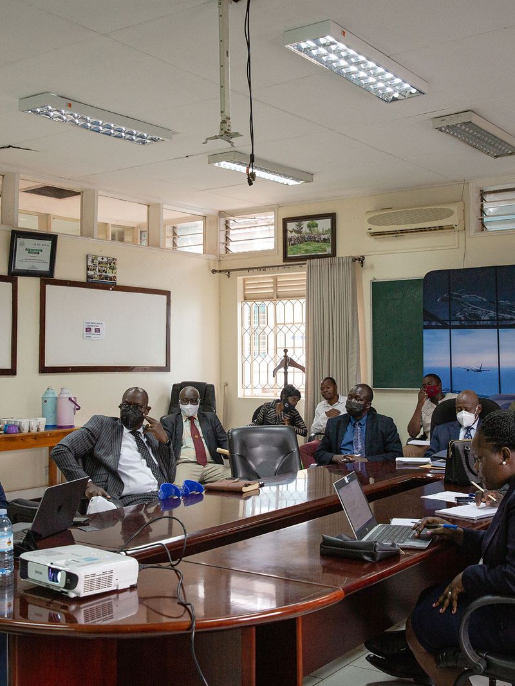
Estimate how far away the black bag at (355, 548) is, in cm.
257.8
